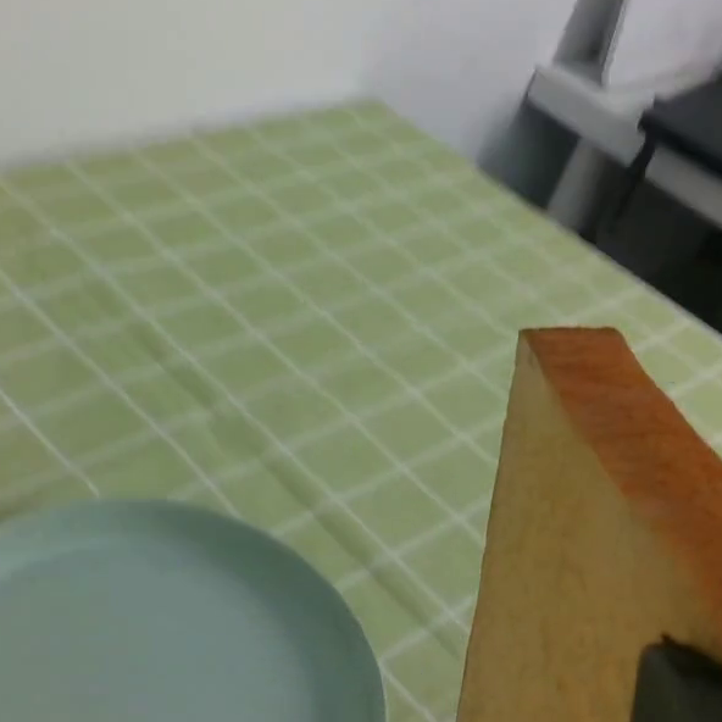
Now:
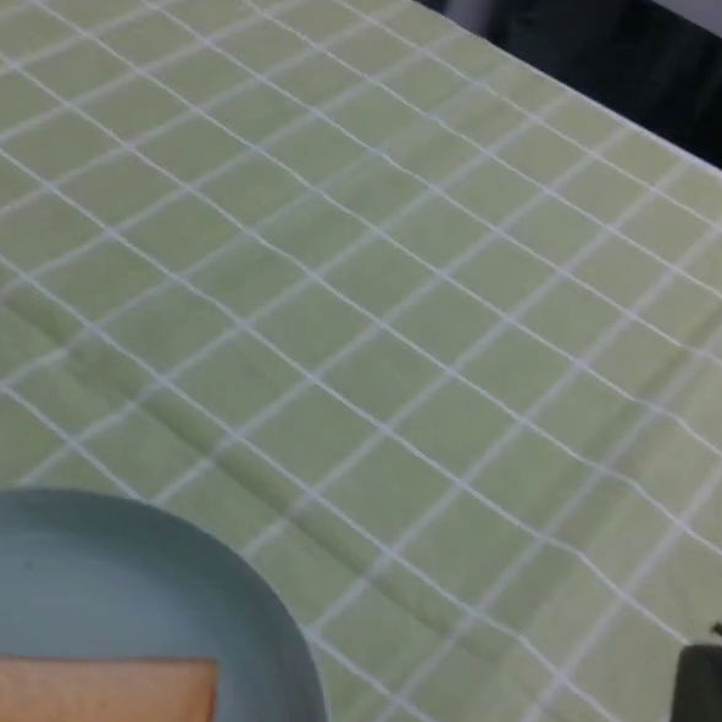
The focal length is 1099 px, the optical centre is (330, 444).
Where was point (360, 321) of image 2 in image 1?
[446, 432]
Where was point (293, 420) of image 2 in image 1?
[383, 498]
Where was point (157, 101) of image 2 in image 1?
[305, 243]
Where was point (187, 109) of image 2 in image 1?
[328, 252]
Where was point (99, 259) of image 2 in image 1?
[244, 351]
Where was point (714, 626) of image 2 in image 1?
out of view
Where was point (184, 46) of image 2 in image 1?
[332, 206]
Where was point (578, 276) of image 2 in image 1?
hidden
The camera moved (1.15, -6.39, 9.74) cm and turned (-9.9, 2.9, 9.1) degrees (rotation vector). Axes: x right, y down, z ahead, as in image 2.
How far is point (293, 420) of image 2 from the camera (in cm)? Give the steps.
In image 1: (383, 498)
Lens distortion: small
Without the rotation = (383, 498) rotated by (9.9, -2.9, -9.1) degrees = (320, 303)
Parallax in y = 303 - 420 = -117 px
Pixels from centre = 303 - 444 = -141 px
Depth = (focal length * move down - pixels from centre * move ahead) / parallax = (1099 * (-6.39) - (-141) * 9.74) / (-117) = (-7022.61 - (-1373.34)) / (-117) = -5649.27 / (-117) = 48.3 cm
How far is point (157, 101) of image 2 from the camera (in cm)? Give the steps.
In image 1: (305, 243)
Lens distortion: small
Without the rotation = (305, 243) rotated by (9.9, -2.9, -9.1) degrees = (198, 50)
Parallax in y = 50 - 101 = -51 px
Pixels from centre = 50 - 444 = -394 px
Depth = (focal length * move down - pixels from centre * move ahead) / parallax = (1099 * (-6.39) - (-394) * 9.74) / (-51) = (-7022.61 - (-3837.56)) / (-51) = -3185.05 / (-51) = 62.5 cm
